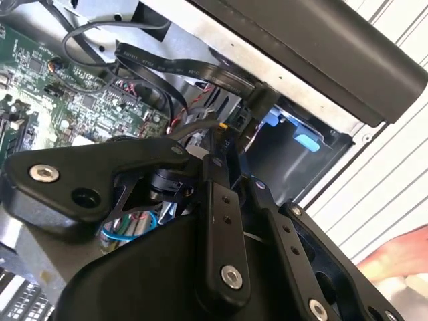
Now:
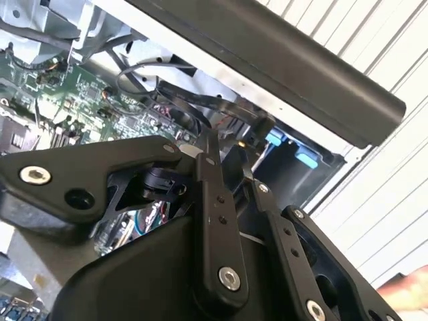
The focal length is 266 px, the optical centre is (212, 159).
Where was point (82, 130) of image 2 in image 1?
[27, 112]
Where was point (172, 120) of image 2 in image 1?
[139, 99]
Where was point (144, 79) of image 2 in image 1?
[102, 49]
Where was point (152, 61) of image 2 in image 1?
[108, 20]
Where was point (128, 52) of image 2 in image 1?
[74, 6]
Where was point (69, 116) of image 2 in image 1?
[8, 95]
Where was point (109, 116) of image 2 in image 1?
[60, 94]
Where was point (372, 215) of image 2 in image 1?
[354, 194]
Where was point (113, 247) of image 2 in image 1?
hidden
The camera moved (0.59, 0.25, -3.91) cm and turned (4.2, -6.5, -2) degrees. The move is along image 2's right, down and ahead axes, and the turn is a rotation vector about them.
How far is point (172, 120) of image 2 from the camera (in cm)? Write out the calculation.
Match in image 1: (139, 99)
Lens distortion: small
Without the rotation = (139, 99) rotated by (-4.2, 6.5, 2) degrees = (173, 118)
Shift in y = 118 - 120 = -2 px, too small to triangulate
Depth ~ 33.0 cm
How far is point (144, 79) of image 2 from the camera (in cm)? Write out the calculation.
Match in image 1: (102, 49)
Lens distortion: small
Without the rotation = (102, 49) rotated by (-4.2, 6.5, 2) degrees = (142, 72)
Shift in y = 72 - 79 = -7 px, too small to triangulate
Depth ~ 33.1 cm
